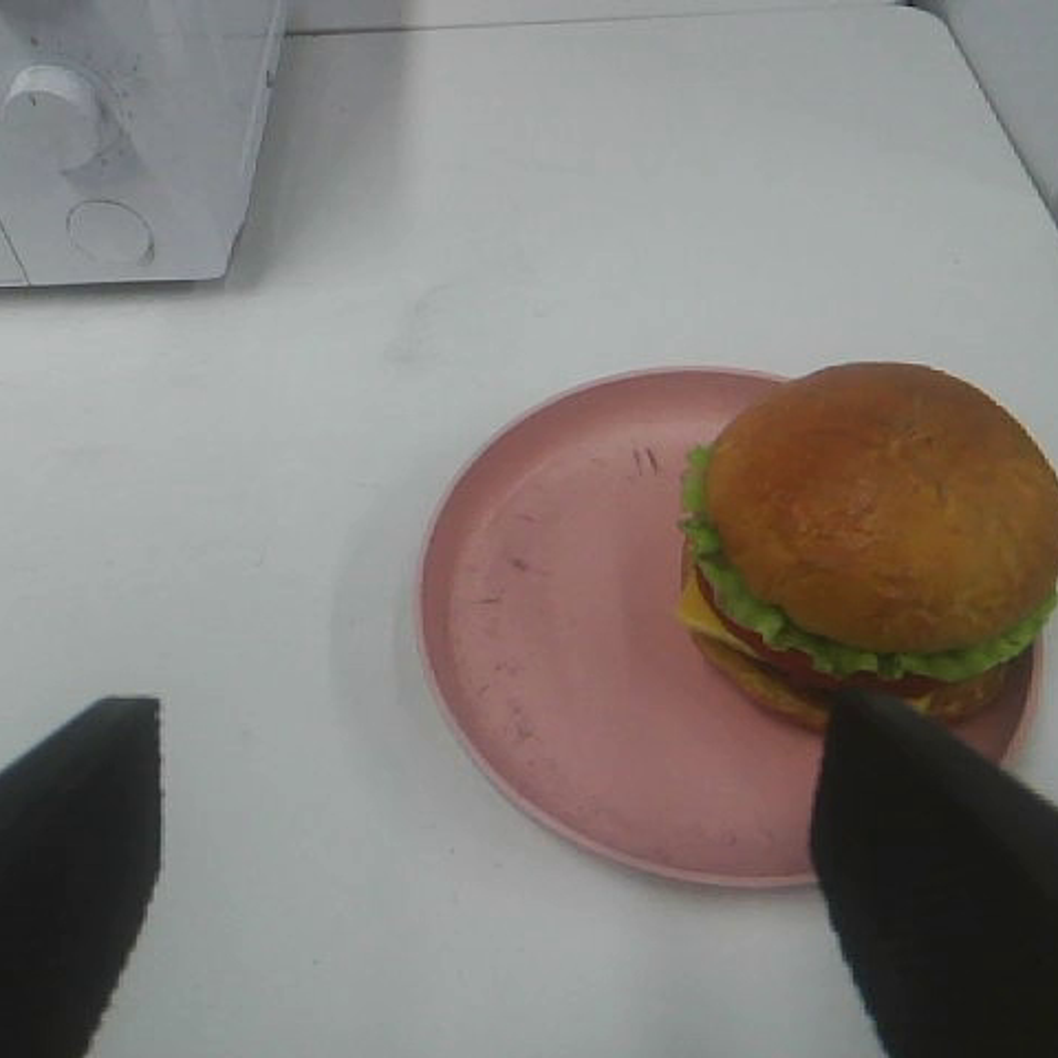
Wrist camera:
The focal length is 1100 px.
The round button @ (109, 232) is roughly 3.6 centimetres across.
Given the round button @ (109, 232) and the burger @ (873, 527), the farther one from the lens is the round button.
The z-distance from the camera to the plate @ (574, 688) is 38.7 centimetres.
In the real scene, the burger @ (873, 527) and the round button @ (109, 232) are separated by 35.2 centimetres, point to point.
